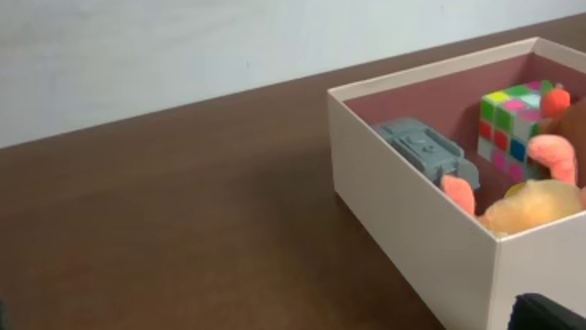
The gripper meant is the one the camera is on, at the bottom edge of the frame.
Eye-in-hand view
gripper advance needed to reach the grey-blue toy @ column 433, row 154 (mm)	228
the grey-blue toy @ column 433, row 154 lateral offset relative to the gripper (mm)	right: 108
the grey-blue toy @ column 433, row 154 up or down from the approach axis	down
